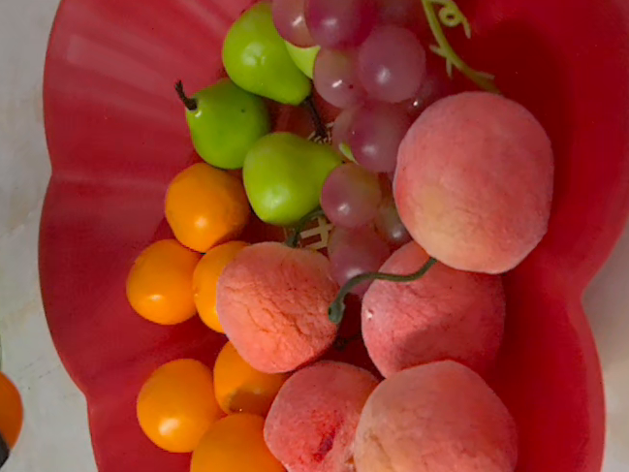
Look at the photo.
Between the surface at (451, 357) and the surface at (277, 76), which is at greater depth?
the surface at (277, 76)

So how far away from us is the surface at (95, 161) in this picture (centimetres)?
29.6 cm

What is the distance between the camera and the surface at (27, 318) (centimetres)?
42.9 cm

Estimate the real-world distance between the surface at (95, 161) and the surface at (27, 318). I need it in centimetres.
17.4 cm

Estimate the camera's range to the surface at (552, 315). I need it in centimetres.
14.4 cm

